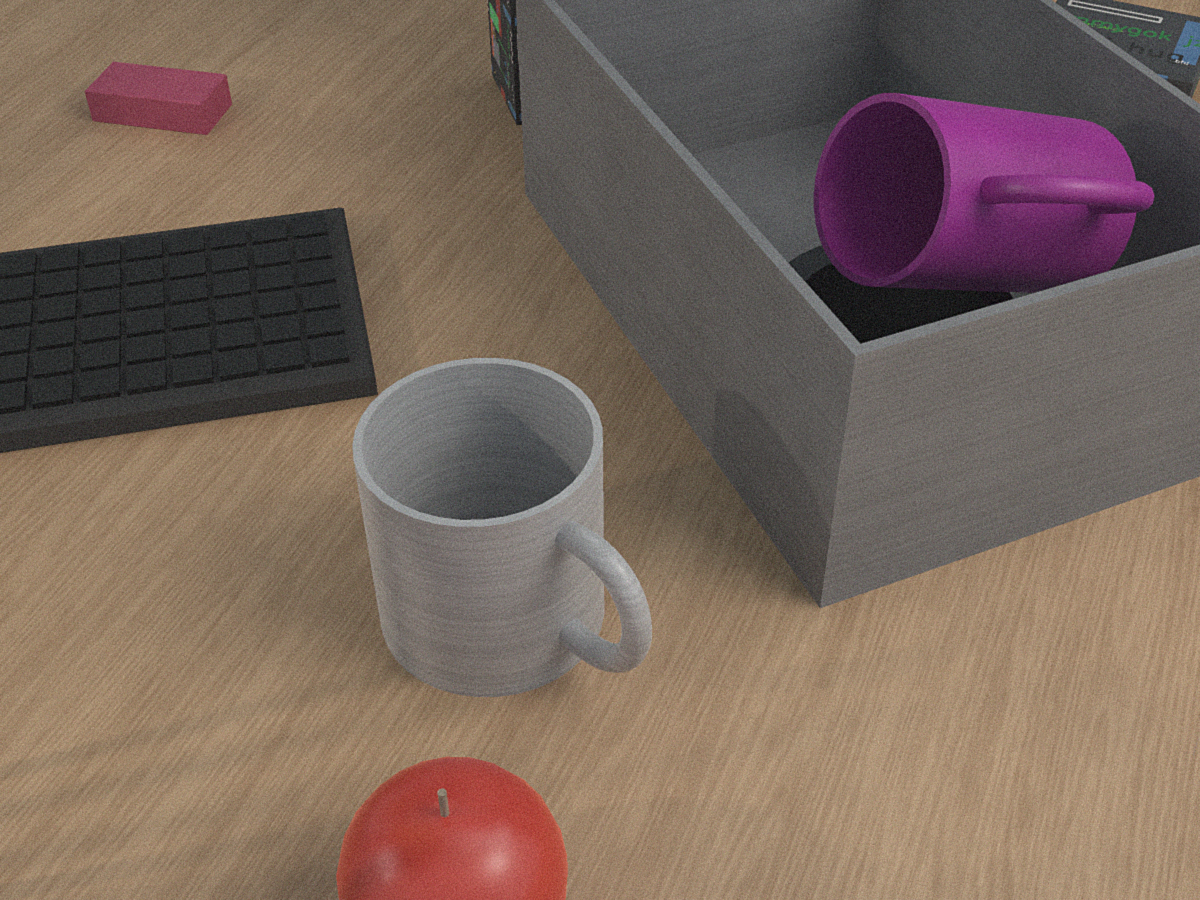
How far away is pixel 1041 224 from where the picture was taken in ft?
1.796

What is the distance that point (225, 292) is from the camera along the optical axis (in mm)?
666

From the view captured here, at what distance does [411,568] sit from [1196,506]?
0.313m

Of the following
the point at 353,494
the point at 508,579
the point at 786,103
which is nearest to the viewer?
the point at 508,579

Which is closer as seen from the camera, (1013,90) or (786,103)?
(1013,90)

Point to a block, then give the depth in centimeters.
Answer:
(159, 98), 78.7 centimeters

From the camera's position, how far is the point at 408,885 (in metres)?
0.405

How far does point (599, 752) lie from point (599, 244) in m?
0.253

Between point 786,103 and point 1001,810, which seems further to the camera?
point 786,103

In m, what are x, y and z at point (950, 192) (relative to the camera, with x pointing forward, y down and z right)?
(0.517, -0.089, 0.121)

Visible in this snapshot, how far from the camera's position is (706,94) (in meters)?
0.753

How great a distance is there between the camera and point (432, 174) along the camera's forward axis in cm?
76.7

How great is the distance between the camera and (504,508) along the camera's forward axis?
0.570m

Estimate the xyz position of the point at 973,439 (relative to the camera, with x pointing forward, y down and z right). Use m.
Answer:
(0.522, -0.004, 0.130)

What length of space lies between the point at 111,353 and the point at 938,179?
1.157ft

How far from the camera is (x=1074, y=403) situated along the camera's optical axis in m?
0.533

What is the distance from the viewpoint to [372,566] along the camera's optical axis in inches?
20.30

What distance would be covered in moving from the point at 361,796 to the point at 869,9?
1.582ft
